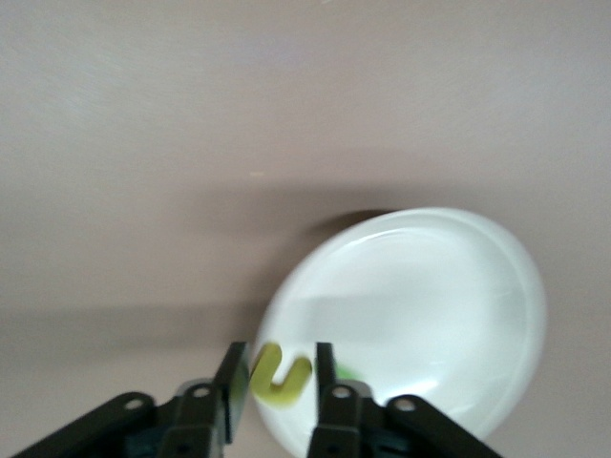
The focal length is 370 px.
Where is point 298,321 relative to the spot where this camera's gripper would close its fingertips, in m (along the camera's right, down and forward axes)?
(0.005, -0.001, 0.077)

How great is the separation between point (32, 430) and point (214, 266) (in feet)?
0.519

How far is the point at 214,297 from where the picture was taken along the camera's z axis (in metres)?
0.237

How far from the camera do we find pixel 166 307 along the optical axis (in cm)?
23.3

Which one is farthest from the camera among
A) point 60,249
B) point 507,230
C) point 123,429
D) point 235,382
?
point 507,230

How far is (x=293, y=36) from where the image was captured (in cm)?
21.1

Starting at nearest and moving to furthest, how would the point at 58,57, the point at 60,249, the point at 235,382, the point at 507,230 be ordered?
the point at 235,382 → the point at 58,57 → the point at 60,249 → the point at 507,230

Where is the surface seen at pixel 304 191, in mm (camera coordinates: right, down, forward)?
(-2, -25, 232)

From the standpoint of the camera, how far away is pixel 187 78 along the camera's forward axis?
0.206m

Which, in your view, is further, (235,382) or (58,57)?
(58,57)

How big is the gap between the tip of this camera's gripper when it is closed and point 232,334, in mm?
91

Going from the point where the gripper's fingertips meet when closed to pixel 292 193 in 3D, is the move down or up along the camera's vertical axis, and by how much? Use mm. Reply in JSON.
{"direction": "up", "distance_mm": 83}

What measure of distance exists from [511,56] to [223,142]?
0.193 meters

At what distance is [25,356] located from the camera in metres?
0.224

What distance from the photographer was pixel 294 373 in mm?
152

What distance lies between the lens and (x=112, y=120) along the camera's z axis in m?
0.204

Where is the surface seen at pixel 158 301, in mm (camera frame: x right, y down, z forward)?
(-94, 45, 231)

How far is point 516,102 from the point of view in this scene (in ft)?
0.806

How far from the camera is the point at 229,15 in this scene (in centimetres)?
20.2

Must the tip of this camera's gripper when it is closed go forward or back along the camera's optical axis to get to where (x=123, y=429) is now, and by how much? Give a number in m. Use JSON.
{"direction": "back", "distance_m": 0.064}

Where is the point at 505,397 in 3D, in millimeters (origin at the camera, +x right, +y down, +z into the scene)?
(148, 125, 274)

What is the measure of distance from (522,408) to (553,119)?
0.234 metres

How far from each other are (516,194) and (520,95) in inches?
2.62

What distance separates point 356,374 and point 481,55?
231mm

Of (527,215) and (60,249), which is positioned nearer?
(60,249)

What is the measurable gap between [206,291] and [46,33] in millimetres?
164
